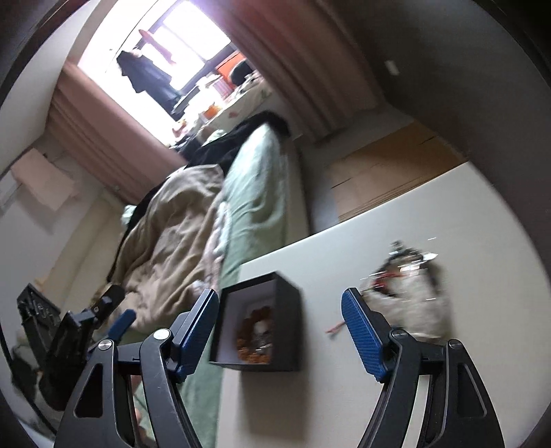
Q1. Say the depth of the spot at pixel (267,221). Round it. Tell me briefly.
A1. Around 61 centimeters.

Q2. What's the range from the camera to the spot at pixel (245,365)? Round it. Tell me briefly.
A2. About 20 centimeters from the camera.

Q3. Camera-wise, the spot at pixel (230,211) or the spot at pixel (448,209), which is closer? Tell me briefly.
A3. The spot at pixel (448,209) is the nearer one.

